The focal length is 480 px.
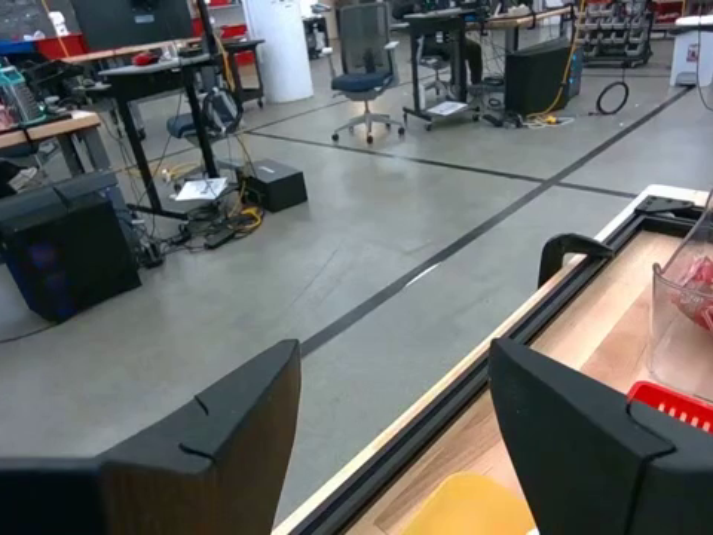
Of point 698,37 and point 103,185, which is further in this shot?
point 698,37

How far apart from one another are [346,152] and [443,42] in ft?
5.160

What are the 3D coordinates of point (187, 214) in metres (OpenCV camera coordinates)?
(-1.064, -0.332, 3.029)

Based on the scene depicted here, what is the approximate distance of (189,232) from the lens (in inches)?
116.07

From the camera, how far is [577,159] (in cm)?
333.3

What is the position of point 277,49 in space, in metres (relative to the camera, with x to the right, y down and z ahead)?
(-0.919, -2.511, 5.550)

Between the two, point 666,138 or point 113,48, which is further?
point 666,138

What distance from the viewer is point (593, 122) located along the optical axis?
403.3cm

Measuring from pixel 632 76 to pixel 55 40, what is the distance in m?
5.523

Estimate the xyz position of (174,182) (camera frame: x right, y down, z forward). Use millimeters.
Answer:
(-1311, -614, 3456)

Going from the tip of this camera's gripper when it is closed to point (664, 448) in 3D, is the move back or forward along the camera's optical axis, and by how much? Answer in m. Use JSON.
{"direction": "back", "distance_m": 0.050}

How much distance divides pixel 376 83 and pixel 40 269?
9.032 feet

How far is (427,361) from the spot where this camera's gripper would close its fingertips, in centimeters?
166.4

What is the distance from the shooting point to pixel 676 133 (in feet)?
11.769

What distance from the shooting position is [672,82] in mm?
4843

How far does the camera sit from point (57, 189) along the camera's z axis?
2.156 m

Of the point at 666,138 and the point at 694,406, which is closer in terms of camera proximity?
the point at 694,406

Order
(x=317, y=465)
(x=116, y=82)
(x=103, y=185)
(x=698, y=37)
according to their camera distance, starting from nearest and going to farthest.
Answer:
(x=317, y=465)
(x=103, y=185)
(x=116, y=82)
(x=698, y=37)

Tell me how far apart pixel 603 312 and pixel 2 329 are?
262.8 centimetres

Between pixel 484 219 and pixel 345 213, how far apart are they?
2.775 feet

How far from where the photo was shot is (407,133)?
4.356 m

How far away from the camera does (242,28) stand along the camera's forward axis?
6.004 metres

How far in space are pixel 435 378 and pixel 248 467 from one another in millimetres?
1636

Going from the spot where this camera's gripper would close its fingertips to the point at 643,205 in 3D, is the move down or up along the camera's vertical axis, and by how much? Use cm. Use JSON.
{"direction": "up", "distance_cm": 10.9}

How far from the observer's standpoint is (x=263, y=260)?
8.399 feet

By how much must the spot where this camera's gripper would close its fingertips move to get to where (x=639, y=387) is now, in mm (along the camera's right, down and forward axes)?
(197, 67, 239)

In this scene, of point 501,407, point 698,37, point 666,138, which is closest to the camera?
point 501,407
